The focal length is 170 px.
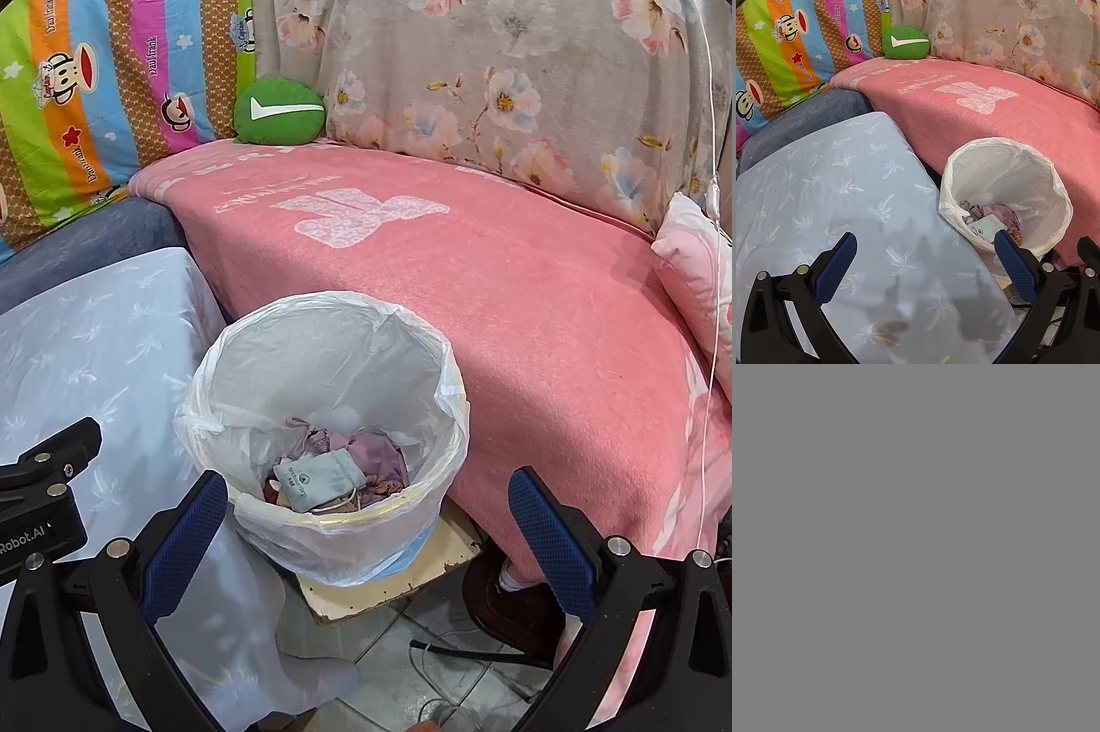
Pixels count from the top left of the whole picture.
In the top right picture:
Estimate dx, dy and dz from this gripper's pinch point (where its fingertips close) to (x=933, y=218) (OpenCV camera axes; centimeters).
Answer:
(1.8, 2.0, 12.9)

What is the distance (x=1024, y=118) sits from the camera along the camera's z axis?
37.9 cm

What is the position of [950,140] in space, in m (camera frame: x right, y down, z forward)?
(0.089, -0.116, 0.468)

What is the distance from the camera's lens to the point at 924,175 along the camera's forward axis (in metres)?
0.32

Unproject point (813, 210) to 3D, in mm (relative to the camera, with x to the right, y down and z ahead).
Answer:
(-199, 53, 282)

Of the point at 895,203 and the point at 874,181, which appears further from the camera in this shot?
the point at 874,181

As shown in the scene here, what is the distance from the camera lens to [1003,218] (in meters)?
0.41

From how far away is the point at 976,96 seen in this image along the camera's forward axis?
18.56 inches

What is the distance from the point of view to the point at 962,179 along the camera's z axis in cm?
38.7

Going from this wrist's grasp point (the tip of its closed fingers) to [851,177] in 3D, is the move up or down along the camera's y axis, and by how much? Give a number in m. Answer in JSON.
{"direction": "up", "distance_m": 0.044}

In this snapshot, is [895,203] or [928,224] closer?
[928,224]

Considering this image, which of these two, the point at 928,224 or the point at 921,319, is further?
the point at 928,224

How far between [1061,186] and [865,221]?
365 mm

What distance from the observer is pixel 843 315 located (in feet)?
0.54

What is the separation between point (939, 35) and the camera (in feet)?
2.74

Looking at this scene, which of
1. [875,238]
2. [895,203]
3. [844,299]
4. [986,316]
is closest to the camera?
[986,316]

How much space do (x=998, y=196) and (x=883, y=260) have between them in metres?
0.37

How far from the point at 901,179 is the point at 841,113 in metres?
0.59

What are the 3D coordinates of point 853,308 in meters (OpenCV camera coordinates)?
(-0.089, 0.168, 0.172)

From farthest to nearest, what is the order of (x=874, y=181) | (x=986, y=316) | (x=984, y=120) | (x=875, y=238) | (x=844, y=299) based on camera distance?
(x=984, y=120) > (x=874, y=181) > (x=875, y=238) > (x=844, y=299) > (x=986, y=316)

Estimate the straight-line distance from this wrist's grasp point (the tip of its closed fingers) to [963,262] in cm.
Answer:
12.2

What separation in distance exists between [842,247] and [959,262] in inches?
6.79

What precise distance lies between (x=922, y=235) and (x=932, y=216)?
3.5cm

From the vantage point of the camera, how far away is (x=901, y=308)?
0.17 metres

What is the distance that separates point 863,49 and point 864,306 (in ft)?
4.32

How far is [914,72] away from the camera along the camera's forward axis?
69.1 centimetres

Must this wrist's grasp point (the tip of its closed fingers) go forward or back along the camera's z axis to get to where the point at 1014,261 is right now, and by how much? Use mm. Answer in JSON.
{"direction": "back", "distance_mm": 54}
